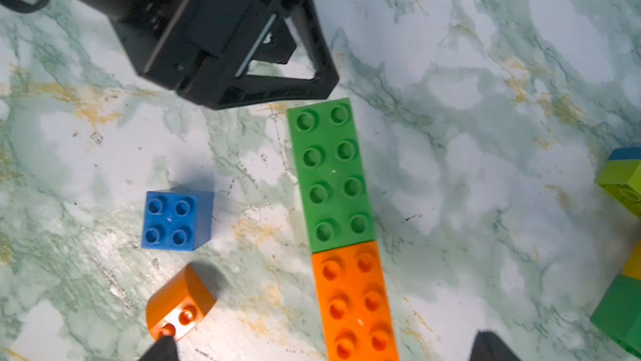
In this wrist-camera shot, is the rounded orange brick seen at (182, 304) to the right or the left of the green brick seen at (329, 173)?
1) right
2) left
2
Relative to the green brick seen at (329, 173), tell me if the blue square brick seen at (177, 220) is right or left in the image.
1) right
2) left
2
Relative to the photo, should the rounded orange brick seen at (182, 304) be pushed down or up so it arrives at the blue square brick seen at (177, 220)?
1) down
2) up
2
